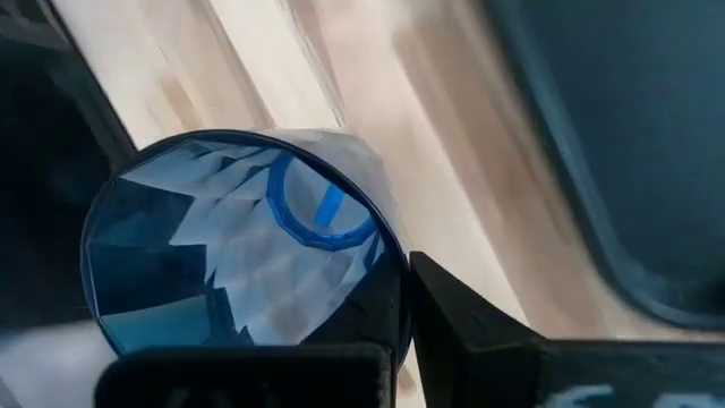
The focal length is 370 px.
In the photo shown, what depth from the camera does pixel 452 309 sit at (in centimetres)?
7.0

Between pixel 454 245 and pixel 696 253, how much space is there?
5.73 inches

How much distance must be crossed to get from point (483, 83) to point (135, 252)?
201mm

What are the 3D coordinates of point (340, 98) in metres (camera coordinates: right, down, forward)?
(-0.019, -0.069, 0.236)

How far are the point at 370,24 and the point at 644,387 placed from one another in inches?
9.17

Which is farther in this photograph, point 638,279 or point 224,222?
point 638,279

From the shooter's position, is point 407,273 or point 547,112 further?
point 547,112

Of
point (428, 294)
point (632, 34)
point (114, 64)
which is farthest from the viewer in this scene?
point (114, 64)

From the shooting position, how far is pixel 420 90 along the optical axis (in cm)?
22.9

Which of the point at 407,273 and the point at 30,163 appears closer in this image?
the point at 407,273

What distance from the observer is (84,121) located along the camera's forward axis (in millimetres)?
258

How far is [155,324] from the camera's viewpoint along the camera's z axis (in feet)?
0.410

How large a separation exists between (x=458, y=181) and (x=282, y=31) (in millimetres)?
148

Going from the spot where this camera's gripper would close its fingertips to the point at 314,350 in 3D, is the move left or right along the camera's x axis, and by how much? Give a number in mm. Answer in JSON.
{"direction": "left", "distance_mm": 16}

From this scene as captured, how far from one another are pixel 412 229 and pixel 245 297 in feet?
0.414

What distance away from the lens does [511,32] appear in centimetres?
21.4

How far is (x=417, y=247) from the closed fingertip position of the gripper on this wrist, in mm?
137

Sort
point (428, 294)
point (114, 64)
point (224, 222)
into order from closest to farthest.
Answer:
point (428, 294) → point (224, 222) → point (114, 64)

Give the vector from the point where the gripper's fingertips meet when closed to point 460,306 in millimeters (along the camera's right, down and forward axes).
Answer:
(7, 1, -38)

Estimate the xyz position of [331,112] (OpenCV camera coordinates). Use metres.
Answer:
(-0.025, -0.060, 0.238)

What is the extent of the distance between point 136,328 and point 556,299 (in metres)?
0.231

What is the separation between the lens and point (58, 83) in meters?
0.252

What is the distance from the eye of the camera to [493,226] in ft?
0.774

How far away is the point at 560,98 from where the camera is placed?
0.716 ft

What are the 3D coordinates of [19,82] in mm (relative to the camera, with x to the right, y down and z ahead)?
(-238, -84, 248)

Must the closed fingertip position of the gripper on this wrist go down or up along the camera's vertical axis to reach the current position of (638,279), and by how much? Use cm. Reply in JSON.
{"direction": "down", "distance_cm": 2.7}

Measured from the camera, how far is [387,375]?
0.035m
